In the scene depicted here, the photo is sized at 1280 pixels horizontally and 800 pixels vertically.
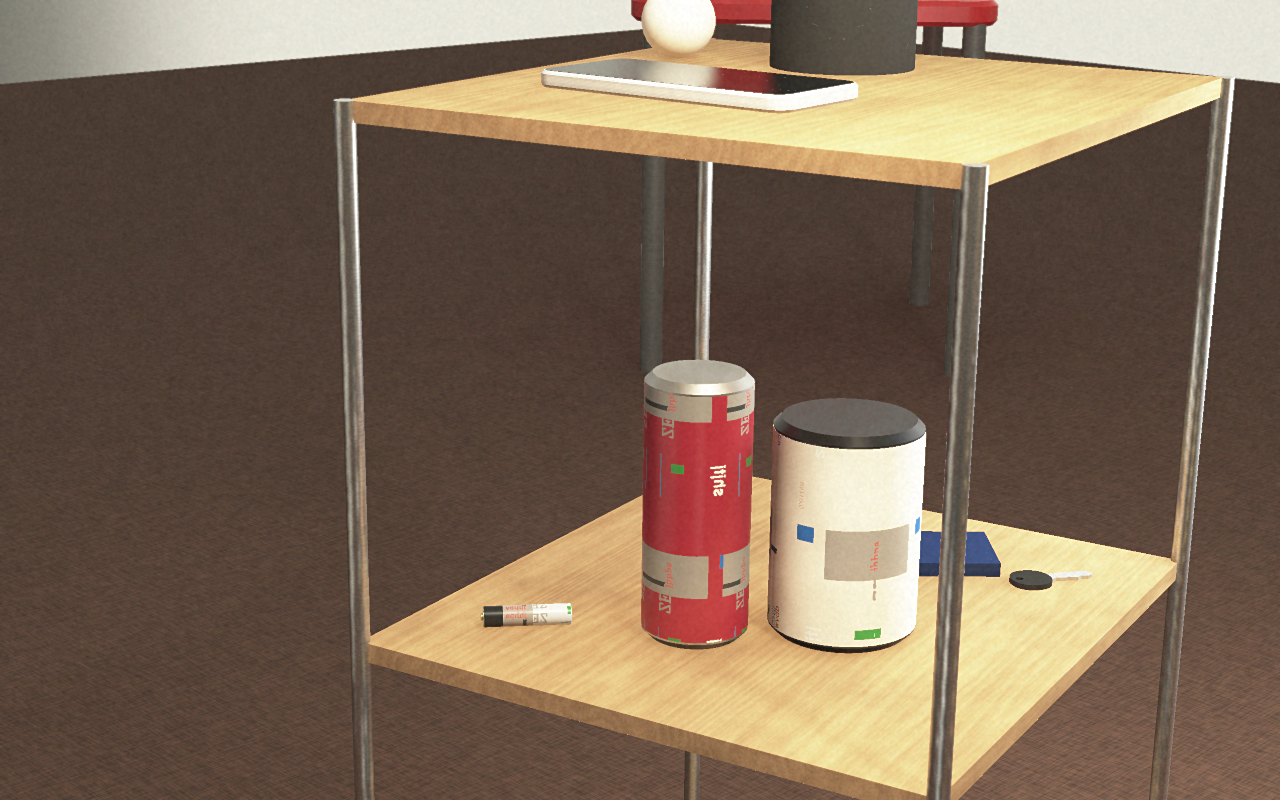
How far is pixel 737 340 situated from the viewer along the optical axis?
105.00 inches

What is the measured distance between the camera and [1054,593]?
1.057 metres

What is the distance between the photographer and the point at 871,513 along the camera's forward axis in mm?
955

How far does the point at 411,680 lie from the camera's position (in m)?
1.606

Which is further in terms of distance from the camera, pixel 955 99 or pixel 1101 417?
pixel 1101 417

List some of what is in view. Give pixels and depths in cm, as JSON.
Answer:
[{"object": "phone", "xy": [701, 85], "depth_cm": 91.1}]

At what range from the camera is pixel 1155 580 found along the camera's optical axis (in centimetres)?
107.7

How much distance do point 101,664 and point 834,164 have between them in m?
1.029

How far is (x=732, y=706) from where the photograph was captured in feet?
3.012

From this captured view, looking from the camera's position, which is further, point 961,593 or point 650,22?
point 650,22

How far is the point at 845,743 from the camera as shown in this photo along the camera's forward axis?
88.2cm

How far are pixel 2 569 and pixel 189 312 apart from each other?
0.990 metres

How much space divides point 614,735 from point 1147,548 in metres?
0.655

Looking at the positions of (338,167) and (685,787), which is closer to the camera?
(338,167)

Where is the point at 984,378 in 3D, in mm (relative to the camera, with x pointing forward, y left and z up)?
(2499, -428, 27)

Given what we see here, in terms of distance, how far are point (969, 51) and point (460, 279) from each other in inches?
36.42

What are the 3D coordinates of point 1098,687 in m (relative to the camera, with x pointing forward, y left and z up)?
(1.609, -0.366, -0.230)

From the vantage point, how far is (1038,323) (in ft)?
9.112
